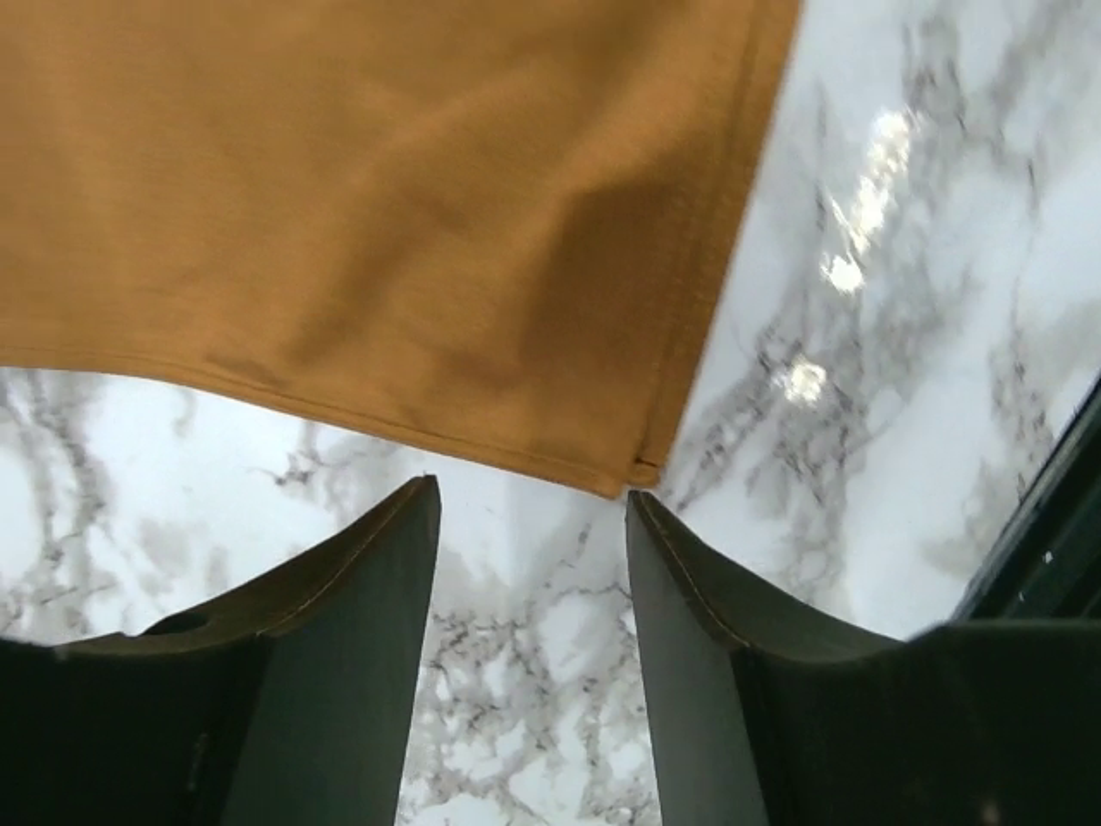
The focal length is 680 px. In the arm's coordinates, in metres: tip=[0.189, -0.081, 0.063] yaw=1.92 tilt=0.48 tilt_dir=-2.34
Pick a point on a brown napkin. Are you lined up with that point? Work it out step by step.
Brown napkin: pixel (437, 224)
Spot straight below the gripper: (573, 412)
Offset right in the picture ≈ -0.037 m
Offset up in the picture ≈ 0.052 m
Picture right, in the arm's axes = (cos(yaw), sin(yaw)) = (cos(1.92), sin(1.92)) = (-0.342, 0.940)
Picture up, in the arm's axes = (-sin(yaw), cos(yaw)) = (-0.940, -0.342)
Move = offset right × picture right + offset up × picture up = -0.037 × (-0.342, 0.940) + 0.052 × (-0.940, -0.342) = (-0.036, -0.053) m
New position = tip + move = (0.189, -0.081) + (-0.036, -0.053) = (0.153, -0.134) m
Length of the move = √((-0.036)² + (-0.053)²) = 0.064 m
Lined up (within 0.02 m)? 0.064 ≥ 0.02, so no
